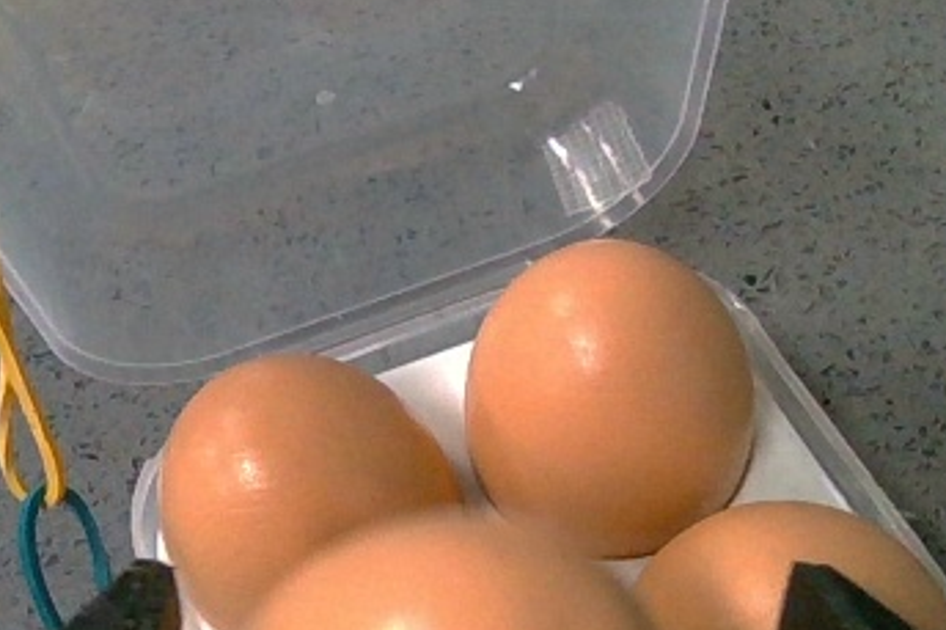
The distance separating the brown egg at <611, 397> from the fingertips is 0.052 m.
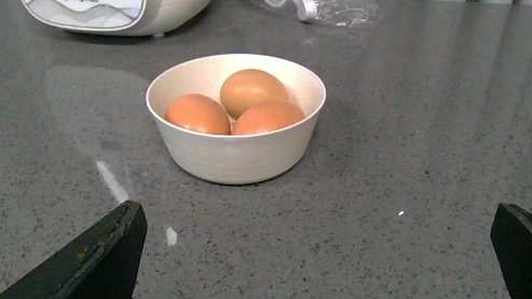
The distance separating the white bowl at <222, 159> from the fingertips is 0.155 m.
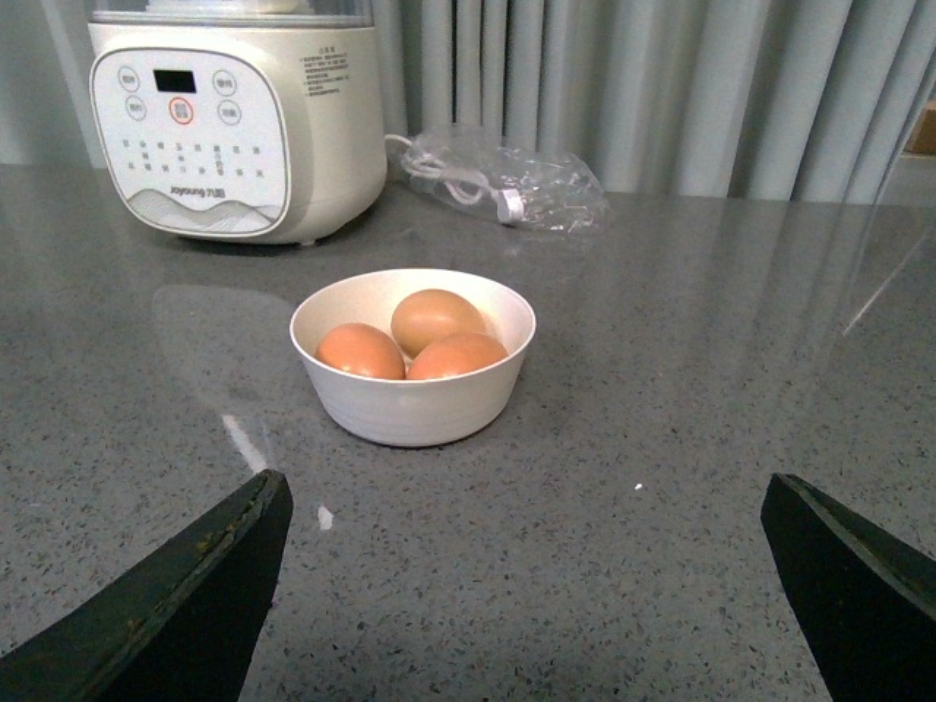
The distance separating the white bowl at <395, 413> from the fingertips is 0.154 m.
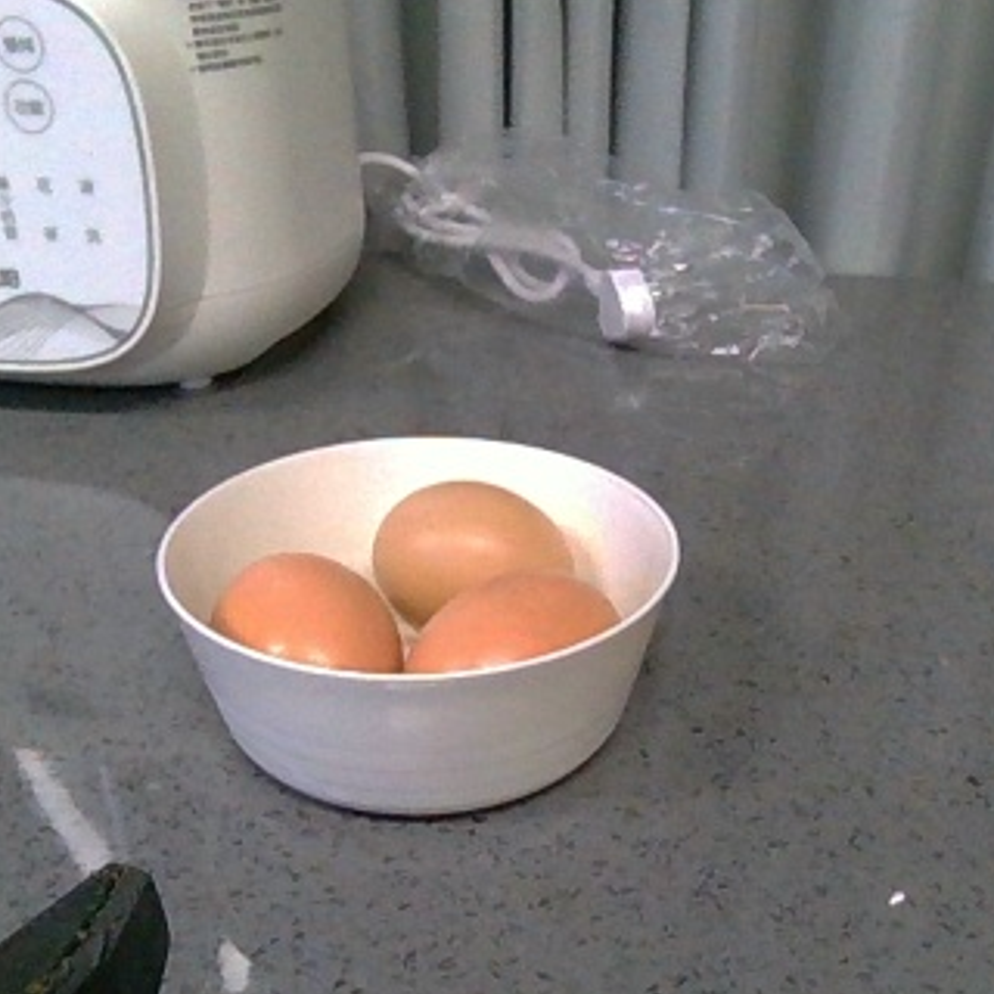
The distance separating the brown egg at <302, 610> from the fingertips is 0.181 m.
